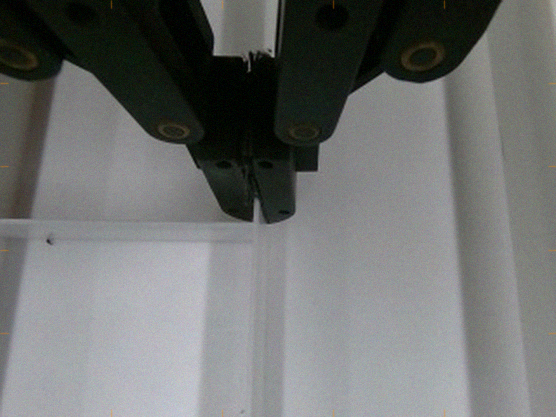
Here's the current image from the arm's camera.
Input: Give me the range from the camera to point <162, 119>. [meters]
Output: 0.072 m
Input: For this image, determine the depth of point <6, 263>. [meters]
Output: 0.183 m
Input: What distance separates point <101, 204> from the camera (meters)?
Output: 0.186 m
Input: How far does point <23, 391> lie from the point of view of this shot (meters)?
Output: 0.172 m
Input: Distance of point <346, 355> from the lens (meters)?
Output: 0.180 m
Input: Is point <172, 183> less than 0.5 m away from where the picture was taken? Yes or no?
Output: yes
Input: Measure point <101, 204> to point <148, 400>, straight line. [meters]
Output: 0.094 m
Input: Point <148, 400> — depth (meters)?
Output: 0.171 m
